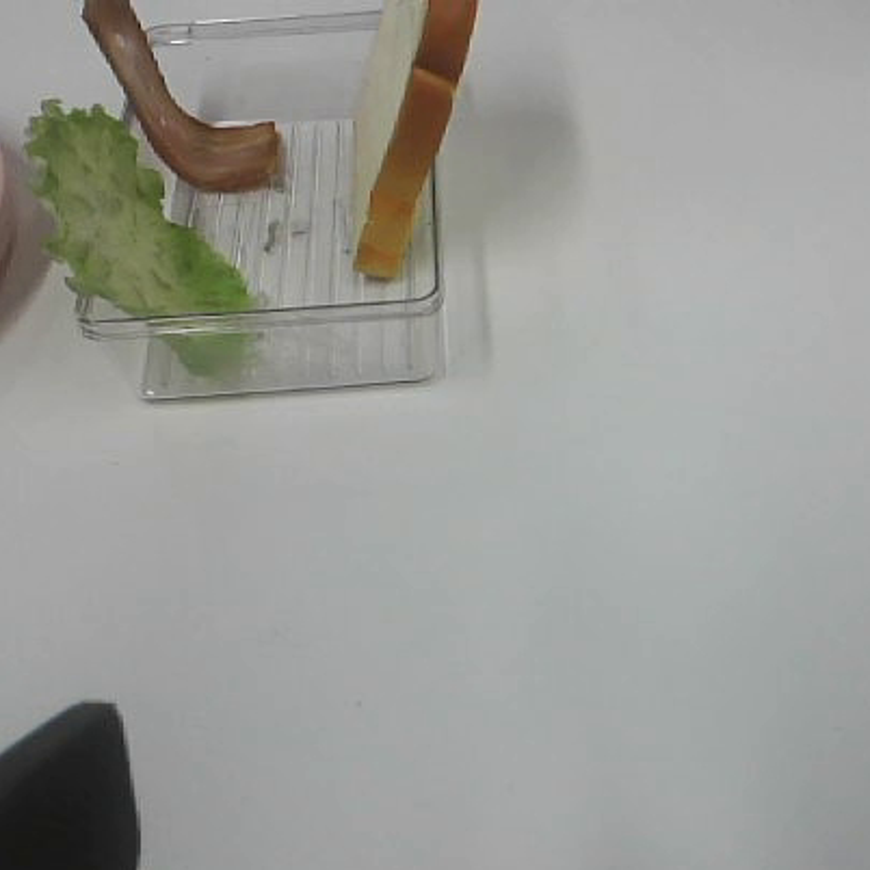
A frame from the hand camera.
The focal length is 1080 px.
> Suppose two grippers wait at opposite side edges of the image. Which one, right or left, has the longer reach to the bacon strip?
right
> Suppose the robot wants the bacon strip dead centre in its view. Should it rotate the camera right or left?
left
